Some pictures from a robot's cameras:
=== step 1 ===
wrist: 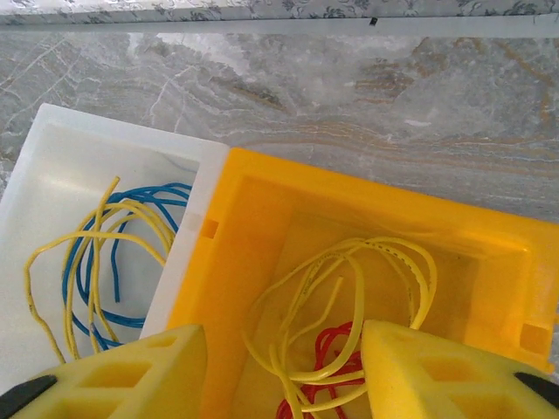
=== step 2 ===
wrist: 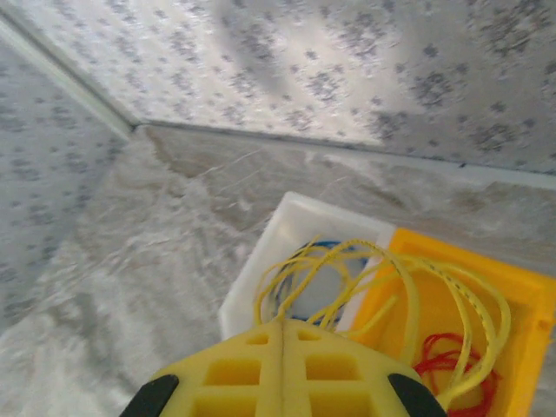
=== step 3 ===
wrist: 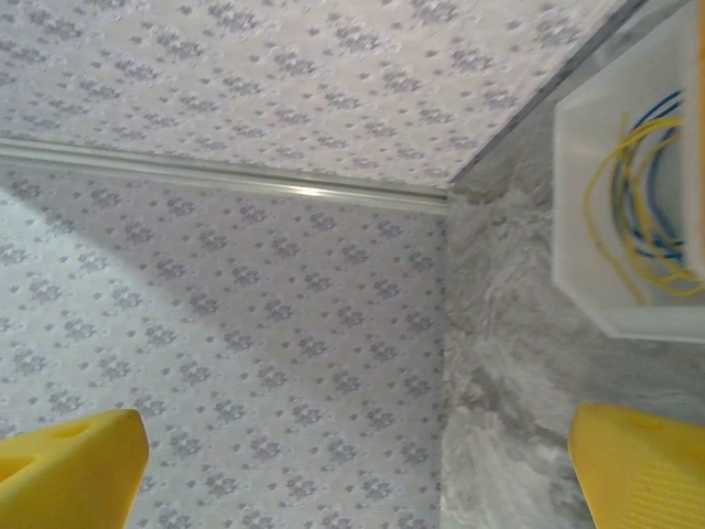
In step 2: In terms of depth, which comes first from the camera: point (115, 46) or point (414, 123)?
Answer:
Pretty sure it's point (414, 123).
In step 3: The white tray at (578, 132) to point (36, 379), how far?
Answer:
Best guess: 82.6 centimeters.
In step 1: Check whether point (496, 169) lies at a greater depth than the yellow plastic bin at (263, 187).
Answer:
yes
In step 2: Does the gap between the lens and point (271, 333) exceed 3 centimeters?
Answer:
yes
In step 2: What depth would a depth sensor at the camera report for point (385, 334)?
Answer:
Roughly 33.0 centimeters.
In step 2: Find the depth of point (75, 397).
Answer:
Roughly 44.8 centimeters.
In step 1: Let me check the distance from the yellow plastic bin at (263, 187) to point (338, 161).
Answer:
Best guess: 8.2 centimeters.
